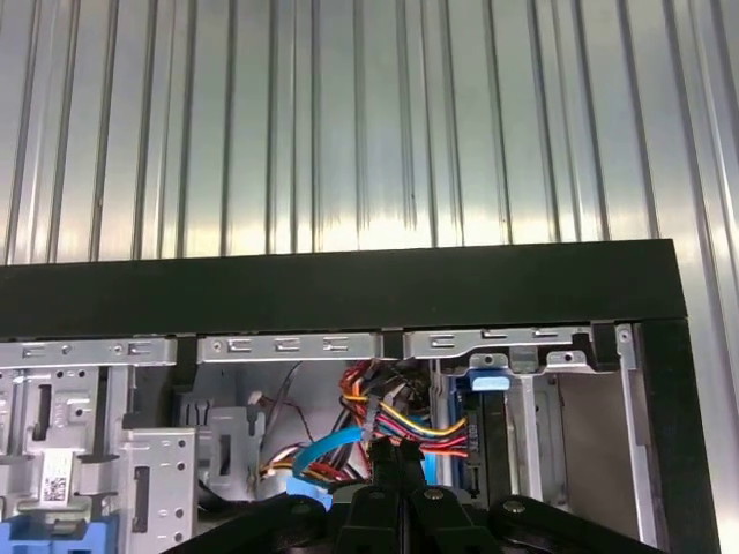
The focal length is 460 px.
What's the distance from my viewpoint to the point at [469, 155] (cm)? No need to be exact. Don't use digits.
forty centimetres
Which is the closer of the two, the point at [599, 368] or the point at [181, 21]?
the point at [599, 368]
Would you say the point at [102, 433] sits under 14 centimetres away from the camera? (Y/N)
N
